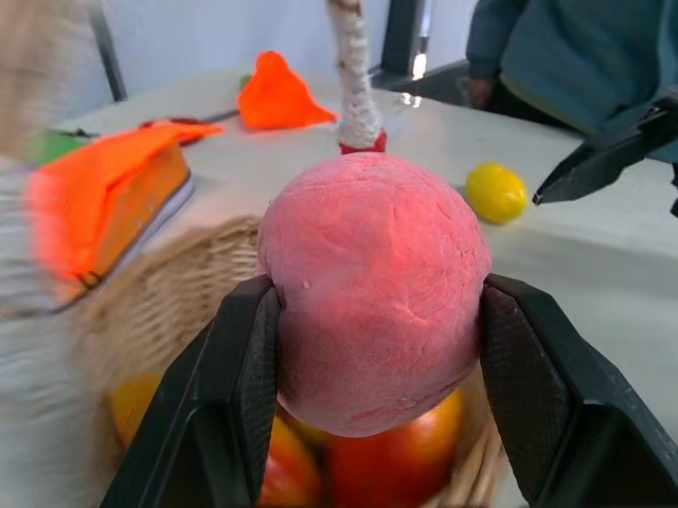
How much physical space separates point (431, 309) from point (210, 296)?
0.189m

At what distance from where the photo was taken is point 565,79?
67.2cm

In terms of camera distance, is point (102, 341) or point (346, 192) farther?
point (102, 341)

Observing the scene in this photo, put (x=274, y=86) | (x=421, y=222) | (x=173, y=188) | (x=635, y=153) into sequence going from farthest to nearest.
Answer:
(x=274, y=86)
(x=173, y=188)
(x=635, y=153)
(x=421, y=222)

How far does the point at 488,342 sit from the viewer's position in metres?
0.088

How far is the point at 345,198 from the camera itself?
89 millimetres

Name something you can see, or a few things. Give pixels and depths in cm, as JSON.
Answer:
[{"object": "person", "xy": [572, 53], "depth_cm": 65.5}, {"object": "peach", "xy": [374, 292], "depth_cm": 8.2}]

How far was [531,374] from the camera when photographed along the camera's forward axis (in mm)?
69

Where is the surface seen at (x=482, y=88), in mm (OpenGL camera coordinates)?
(275, 319, -794)

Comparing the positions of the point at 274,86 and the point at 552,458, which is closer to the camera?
the point at 552,458

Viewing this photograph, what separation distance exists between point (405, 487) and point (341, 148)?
0.157m

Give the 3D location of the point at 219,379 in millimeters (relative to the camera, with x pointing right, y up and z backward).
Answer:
(-18, -19, -63)

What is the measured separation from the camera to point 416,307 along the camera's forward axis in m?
0.082

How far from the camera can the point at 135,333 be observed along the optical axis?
0.686 feet

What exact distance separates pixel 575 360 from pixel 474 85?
84.8cm

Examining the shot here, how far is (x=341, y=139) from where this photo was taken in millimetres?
213

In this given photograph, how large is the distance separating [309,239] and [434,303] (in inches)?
1.14

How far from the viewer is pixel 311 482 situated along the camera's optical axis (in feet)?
0.587
